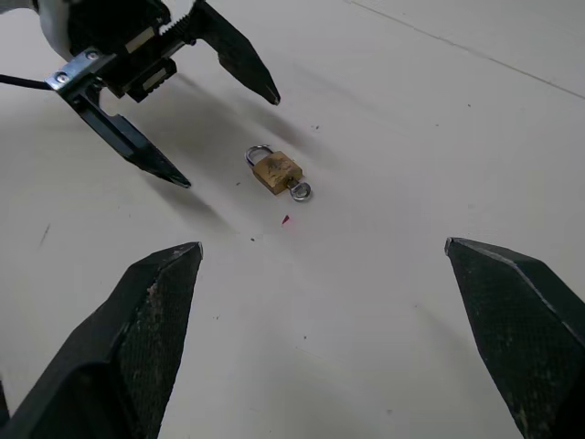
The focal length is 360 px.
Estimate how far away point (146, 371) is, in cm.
6.6
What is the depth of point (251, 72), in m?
0.214
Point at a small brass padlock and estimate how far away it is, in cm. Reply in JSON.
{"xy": [277, 171], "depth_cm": 22.9}
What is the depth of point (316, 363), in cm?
15.2
